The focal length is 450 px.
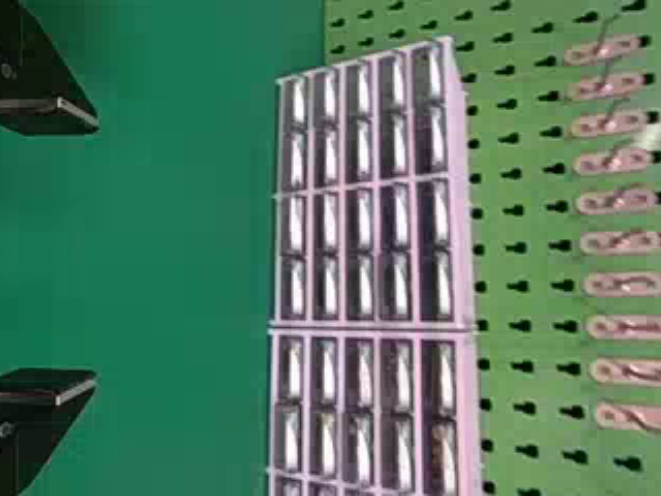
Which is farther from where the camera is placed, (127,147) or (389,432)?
(389,432)

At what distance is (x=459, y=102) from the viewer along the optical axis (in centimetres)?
59.0

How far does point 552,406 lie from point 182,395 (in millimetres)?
432

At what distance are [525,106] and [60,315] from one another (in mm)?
600

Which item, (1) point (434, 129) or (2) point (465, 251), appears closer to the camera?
(1) point (434, 129)

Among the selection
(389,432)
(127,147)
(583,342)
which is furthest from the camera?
(583,342)

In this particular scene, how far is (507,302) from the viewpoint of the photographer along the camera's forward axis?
58.8 centimetres

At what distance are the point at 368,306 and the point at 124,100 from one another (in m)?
0.316

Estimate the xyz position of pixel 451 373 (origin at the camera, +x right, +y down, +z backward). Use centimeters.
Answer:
(11.9, 12.5, -45.3)

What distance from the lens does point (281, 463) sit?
0.506 metres

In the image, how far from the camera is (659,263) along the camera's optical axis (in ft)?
1.756

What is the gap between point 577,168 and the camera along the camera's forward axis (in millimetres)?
583

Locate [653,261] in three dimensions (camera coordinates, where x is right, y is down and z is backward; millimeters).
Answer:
(368, 16, -538)

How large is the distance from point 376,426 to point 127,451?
0.248 meters

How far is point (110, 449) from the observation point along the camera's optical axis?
1.064 feet

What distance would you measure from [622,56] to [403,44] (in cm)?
28.7

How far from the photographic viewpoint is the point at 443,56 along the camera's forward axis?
0.509m

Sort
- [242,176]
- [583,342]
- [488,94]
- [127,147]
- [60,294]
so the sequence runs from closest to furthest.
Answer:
[60,294] < [127,147] < [242,176] < [583,342] < [488,94]

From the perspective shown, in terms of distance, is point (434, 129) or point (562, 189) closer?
point (434, 129)

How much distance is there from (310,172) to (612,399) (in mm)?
436

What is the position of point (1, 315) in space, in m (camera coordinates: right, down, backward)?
(-0.202, 0.041, -0.256)

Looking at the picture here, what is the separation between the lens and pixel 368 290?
0.499 metres

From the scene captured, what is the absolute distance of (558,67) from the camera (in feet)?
2.001
